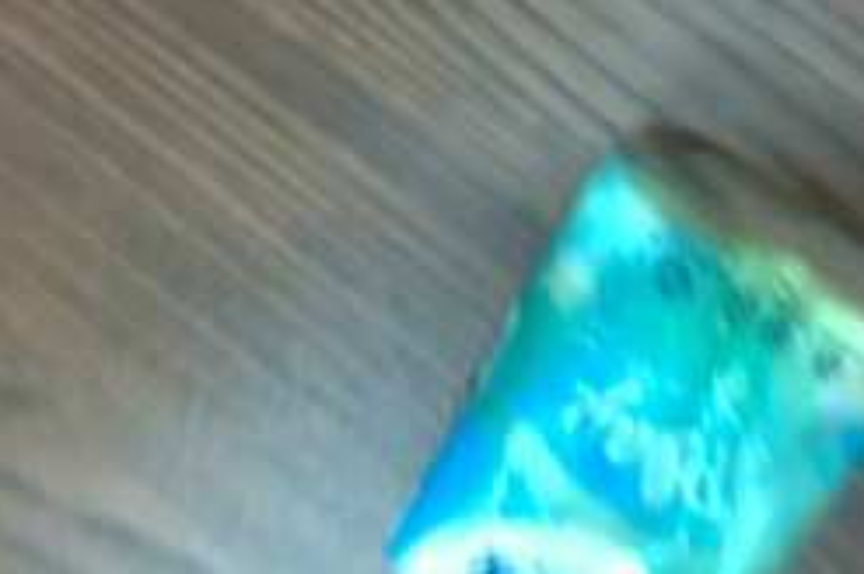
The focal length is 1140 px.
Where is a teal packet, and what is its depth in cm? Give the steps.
Location: (711, 351)
Edges: (505, 330), (813, 524)
Apparent size = √((813 - 505)² + (524 - 330)²) = 364 px
Physical size ≈ 4.8 cm
Depth = focal length · physical size / apparent size = 1140 · 4.8 / 364 = 15.0 cm
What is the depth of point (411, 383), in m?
0.195
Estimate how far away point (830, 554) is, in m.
0.179
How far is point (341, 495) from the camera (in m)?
0.208
